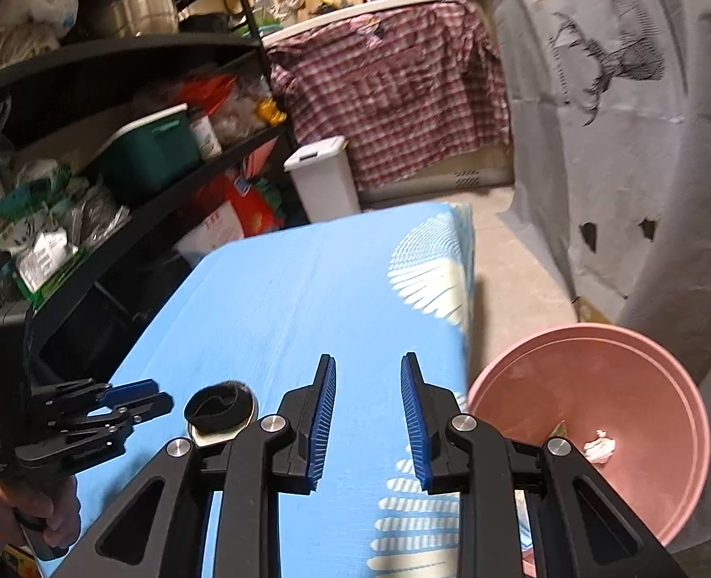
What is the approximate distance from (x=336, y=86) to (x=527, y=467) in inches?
47.87

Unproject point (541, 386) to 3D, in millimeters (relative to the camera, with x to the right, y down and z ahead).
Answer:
(208, 110, 299)

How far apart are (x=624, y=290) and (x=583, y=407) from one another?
224 millimetres

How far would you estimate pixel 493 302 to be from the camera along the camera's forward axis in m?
0.71

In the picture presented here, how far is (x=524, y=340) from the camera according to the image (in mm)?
273

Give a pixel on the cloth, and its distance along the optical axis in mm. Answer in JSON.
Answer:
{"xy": [290, 300], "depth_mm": 384}

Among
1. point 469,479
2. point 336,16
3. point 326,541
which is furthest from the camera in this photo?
point 336,16

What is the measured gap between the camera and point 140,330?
57.1 cm

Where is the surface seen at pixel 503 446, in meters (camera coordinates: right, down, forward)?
(0.037, 0.040, 0.066)

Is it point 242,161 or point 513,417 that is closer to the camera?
point 513,417

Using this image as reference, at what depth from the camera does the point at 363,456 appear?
0.20 meters

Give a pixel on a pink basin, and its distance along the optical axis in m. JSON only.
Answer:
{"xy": [626, 378], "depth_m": 0.238}

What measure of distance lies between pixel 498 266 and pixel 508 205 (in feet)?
1.26

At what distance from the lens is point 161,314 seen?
46.2 centimetres

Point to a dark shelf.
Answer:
(109, 52)

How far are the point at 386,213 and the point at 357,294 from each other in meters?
0.20

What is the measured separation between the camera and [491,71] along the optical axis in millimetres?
823

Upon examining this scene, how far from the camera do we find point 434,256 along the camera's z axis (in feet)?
1.21

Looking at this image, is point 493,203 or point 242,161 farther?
point 493,203

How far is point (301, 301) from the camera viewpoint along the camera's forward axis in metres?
0.38

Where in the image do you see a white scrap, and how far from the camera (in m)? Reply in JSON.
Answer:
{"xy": [599, 448], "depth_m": 0.278}
